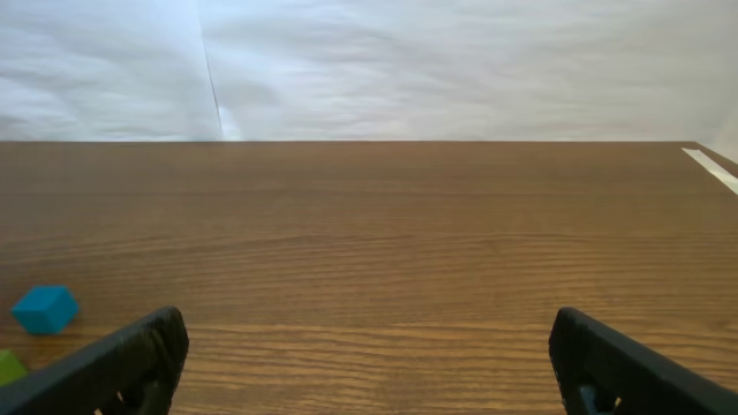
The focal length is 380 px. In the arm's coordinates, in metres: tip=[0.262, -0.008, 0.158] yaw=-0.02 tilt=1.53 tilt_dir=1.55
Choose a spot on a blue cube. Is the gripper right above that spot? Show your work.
Blue cube: at (44, 310)
Spot straight below the gripper: below the picture
Offset right in the picture: about -0.255 m
Offset up in the picture: about 0.137 m
Picture right, in the arm's axes = (cos(yaw), sin(yaw)) = (cos(-0.02), sin(-0.02)) = (1.000, -0.020)
Picture up, in the arm's axes = (-sin(yaw), cos(yaw)) = (0.020, 1.000)
Move = offset right * picture right + offset up * picture up = -0.255 * (1.000, -0.020) + 0.137 * (0.020, 1.000) = (-0.252, 0.142) m
Target = tip + move = (0.262, -0.008) + (-0.252, 0.142) = (0.010, 0.134) m
Distance to move = sqrt((-0.252)^2 + 0.142^2) = 0.289 m
Lined up (within 0.02 m)? 0.289 >= 0.02, so no
